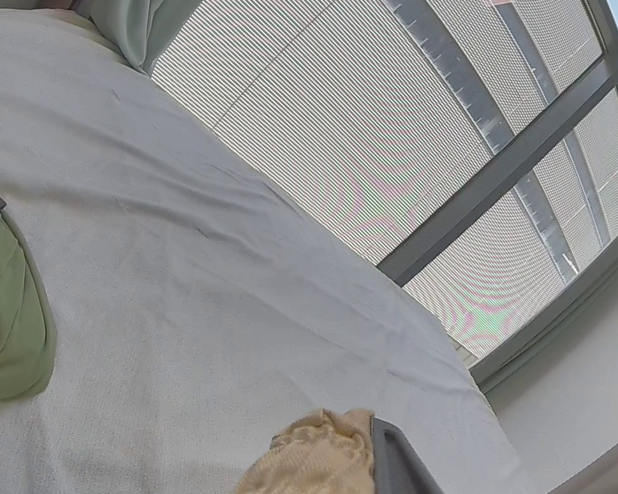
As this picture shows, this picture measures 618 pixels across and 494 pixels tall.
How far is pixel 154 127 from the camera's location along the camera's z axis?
0.701 m

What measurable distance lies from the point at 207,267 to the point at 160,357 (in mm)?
196

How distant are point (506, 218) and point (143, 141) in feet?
4.960

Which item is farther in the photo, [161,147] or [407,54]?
[407,54]

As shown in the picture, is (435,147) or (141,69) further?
(435,147)

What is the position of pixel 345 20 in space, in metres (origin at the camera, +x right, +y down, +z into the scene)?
(0.108, -0.787, 1.008)

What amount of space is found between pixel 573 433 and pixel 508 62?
6.403ft

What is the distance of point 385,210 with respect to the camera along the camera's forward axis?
1442mm

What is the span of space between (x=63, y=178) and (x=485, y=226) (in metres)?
1.552

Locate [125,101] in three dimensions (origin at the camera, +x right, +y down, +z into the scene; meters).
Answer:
(-0.422, -0.327, 0.676)

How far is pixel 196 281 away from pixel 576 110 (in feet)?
5.449

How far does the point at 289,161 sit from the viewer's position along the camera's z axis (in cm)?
124.8

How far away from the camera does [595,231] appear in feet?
5.124

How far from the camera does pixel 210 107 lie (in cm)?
108.9

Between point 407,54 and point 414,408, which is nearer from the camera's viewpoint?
point 414,408

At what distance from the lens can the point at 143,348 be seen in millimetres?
311

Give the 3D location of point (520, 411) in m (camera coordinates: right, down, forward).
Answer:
(1.239, 0.996, 1.596)

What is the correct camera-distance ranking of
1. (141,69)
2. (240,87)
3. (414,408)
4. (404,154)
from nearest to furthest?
(414,408) → (141,69) → (240,87) → (404,154)

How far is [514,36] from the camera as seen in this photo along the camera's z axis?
1097 millimetres

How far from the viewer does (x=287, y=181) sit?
4.230 feet

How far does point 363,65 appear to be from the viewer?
1103 mm

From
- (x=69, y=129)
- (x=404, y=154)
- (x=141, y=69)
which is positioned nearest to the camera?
(x=69, y=129)

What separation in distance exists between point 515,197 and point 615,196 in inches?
34.53
